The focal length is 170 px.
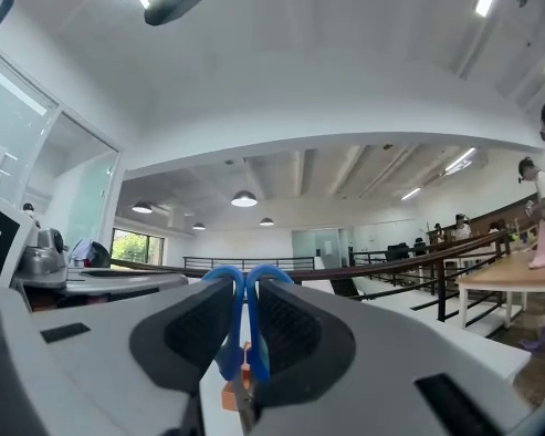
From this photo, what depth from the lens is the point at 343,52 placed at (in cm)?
165.8

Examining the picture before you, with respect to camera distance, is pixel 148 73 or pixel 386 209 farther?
pixel 386 209

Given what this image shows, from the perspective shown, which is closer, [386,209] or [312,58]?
[312,58]

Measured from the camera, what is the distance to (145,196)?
4.593 metres

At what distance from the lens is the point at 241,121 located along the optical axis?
157.3 cm

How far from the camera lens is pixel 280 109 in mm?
1547

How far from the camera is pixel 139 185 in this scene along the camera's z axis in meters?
4.253

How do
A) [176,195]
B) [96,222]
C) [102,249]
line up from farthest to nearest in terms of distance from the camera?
[176,195]
[96,222]
[102,249]

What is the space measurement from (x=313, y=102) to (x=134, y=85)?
259.7cm

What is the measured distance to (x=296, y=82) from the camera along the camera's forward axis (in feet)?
5.284

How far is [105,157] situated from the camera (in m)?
1.349

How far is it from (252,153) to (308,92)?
964 mm

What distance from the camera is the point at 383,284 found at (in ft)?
13.787

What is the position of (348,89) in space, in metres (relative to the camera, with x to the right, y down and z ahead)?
(0.916, -1.417, 1.514)

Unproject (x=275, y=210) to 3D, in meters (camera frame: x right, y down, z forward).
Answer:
(0.141, -0.290, 6.907)

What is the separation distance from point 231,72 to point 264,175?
3437 mm

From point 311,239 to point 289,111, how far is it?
6.136 meters

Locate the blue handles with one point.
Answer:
(233, 323)
